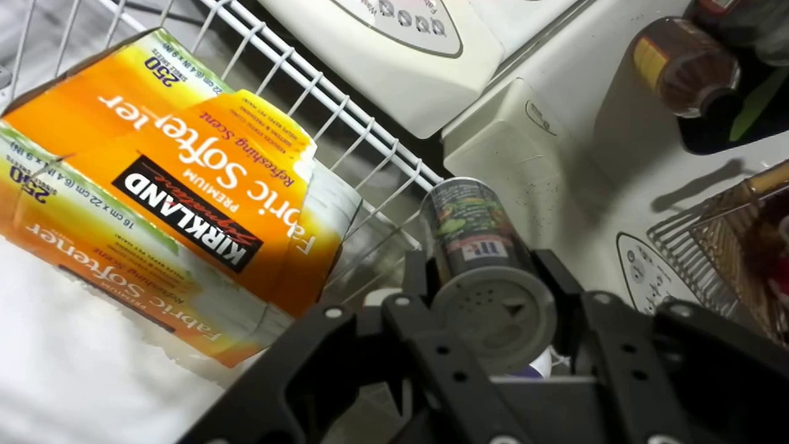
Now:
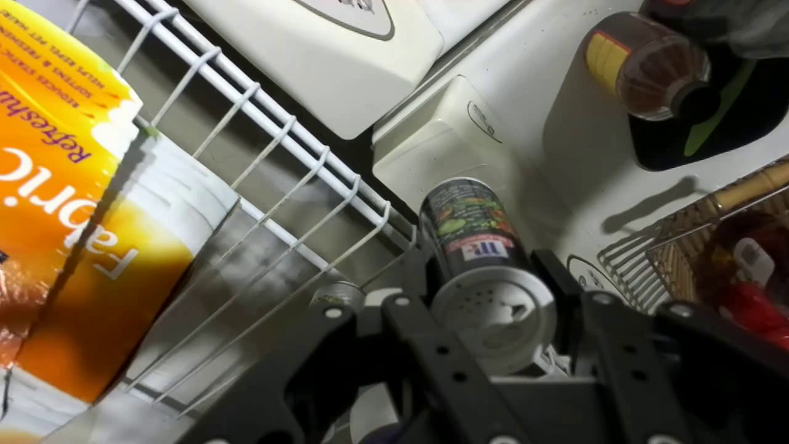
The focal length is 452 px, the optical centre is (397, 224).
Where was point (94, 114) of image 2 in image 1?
[293, 156]
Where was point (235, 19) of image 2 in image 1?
[340, 54]
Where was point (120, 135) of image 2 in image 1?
[307, 168]
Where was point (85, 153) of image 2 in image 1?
[291, 180]
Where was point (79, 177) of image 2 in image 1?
[290, 195]
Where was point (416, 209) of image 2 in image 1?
hidden
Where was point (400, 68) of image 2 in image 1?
[467, 80]
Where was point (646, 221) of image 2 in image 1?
[695, 200]
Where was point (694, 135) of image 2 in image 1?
[738, 123]
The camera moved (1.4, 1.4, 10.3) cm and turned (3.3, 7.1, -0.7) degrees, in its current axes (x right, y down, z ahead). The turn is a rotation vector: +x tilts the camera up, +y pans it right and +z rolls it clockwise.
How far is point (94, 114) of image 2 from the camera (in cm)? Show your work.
Match in image 1: (293, 156)
Lens distortion: small
Corrected for the turn = (293, 156) rotated by (-3.3, -7.1, 0.7) degrees = (234, 179)
Disparity in x = 234 − 94 = 140 px
Pixels from centre = 234 − 397 = -163 px
Depth = (focal length × move right − pixels from centre × move ahead) / disparity = (452 × 1.4 − (-163) × 10.3) / 140 = (632.8 − (-1678.9)) / 140 = 2311.7 / 140 = 16.5 cm
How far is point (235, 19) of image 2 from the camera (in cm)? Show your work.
Match in image 1: (340, 54)
Lens distortion: small
Corrected for the turn = (340, 54) rotated by (-3.3, -7.1, 0.7) degrees = (286, 79)
Disparity in y = 79 − 19 = 60 px
Pixels from centre = 79 − 224 = -145 px
Depth = (focal length × move down − pixels from centre × move ahead) / disparity = (452 × 1.4 − (-145) × 10.3) / 60 = (632.8 − (-1493.5)) / 60 = 2126.3 / 60 = 35.4 cm
